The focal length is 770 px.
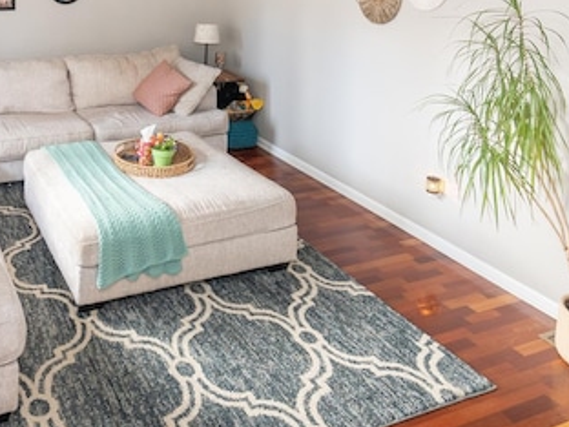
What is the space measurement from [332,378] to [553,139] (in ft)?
5.03

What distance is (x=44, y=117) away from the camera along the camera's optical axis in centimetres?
581

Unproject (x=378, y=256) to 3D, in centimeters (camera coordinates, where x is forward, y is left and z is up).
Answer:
(461, -55, -25)

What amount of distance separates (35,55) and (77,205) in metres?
2.89

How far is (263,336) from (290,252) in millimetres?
756

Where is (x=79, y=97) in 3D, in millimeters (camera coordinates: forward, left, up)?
(6090, 1659, 935)

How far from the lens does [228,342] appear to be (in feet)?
11.9

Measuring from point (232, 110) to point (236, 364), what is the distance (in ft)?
11.1

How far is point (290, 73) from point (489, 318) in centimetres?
286

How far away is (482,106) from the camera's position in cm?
400

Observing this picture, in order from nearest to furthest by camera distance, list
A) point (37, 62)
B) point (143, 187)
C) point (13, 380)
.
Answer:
point (13, 380), point (143, 187), point (37, 62)

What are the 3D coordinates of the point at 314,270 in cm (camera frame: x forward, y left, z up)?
(438, -17, -32)

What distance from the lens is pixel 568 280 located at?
153 inches

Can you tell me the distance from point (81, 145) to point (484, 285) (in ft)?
8.84

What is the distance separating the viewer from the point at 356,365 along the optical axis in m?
3.48

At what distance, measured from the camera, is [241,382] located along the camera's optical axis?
332 cm

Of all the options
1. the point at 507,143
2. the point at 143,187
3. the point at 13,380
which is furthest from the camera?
the point at 143,187

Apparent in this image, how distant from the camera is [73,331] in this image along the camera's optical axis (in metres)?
3.65

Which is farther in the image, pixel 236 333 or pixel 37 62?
pixel 37 62

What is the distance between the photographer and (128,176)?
14.7ft

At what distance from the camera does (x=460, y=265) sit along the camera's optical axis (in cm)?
452

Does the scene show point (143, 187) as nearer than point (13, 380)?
No

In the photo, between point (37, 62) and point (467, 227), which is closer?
point (467, 227)
